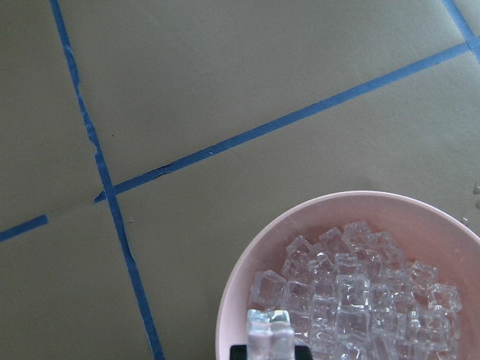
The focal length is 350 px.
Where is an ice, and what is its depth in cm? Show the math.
Pixel: (267, 285)
Opposite edges: (262, 307), (272, 270)
Size in pixels = √((272 - 262)² + (307 - 270)²) = 38 px
True size ≈ 3.0 cm
Distance from the camera = focal length · true size / size in pixels = 350 · 3.0 / 38 = 27.6 cm
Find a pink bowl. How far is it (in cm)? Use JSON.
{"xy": [430, 236], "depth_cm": 25.9}
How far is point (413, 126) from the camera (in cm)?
34.6
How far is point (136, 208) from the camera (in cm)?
36.0
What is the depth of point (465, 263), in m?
0.250
